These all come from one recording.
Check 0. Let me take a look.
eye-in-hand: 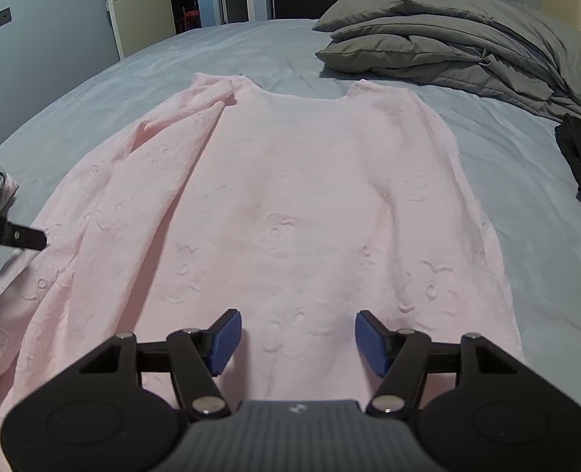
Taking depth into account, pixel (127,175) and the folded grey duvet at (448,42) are 59.9 cm apart.
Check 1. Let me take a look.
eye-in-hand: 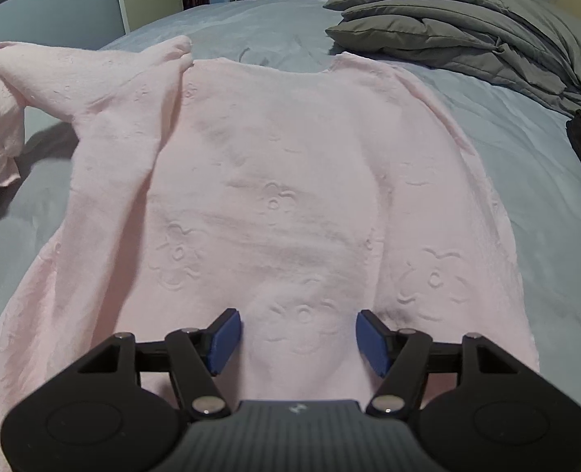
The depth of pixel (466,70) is 44.4 cm.
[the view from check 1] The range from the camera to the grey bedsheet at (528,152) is 28.6 cm.
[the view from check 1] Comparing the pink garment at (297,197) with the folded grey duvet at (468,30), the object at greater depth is the folded grey duvet.
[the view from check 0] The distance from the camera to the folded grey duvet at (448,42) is 45.4 cm.
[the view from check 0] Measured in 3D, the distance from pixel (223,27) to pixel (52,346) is 150.3 cm.
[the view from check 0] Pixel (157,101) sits 47.9 cm from the camera.
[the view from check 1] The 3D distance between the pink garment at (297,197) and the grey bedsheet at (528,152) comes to 32.6 cm.
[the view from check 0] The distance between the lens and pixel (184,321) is 16.3 cm.
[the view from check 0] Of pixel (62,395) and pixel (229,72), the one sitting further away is pixel (229,72).
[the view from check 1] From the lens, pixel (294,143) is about 20.4 cm away.
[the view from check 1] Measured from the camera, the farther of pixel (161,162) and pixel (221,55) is pixel (221,55).
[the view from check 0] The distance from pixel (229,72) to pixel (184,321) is 55.2 cm.
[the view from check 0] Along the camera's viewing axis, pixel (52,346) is 14.1 cm out.
